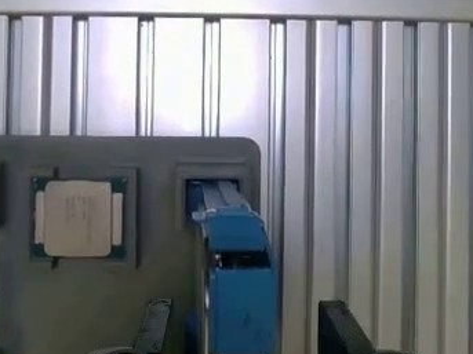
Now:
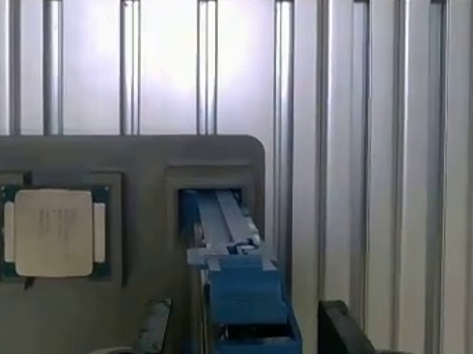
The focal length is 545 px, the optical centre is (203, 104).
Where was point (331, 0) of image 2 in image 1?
[318, 23]
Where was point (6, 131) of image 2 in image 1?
[37, 132]
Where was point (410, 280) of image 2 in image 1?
[388, 267]
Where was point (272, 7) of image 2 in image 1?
[267, 28]
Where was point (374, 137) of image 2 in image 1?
[356, 141]
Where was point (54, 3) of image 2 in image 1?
[81, 23]
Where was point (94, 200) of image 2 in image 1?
[113, 190]
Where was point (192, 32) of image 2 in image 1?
[198, 49]
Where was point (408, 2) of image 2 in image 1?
[385, 24]
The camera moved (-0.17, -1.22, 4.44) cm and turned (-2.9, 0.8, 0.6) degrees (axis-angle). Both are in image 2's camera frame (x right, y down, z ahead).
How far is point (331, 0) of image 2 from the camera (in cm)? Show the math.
Match in image 1: (318, 23)
Lens distortion: small
With the camera's turn undone = (318, 23) rotated by (2.9, -0.8, -0.6) degrees = (310, -6)
Disparity in x = 310 - 331 = -21 px
Pixels from centre = 310 - 203 = 107 px
Depth = (focal length * move right - pixels from centre * move ahead) / disparity = (545 * (-0.17) - 107 * 4.44) / (-21) = (-92.65 - 475.08) / (-21) = -567.73 / (-21) = 27.0 cm
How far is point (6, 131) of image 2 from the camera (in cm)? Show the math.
Match in image 1: (37, 132)
Lens distortion: small
With the camera's turn undone = (37, 132) rotated by (2.9, -0.8, -0.6) degrees = (29, 106)
Disparity in y = 106 - 131 = -25 px
Pixels from centre = 106 - 104 = 2 px
Depth = (focal length * move down - pixels from centre * move ahead) / disparity = (545 * (-1.22) - 2 * 4.44) / (-25) = (-664.9 - 8.88) / (-25) = -673.78 / (-25) = 27.0 cm
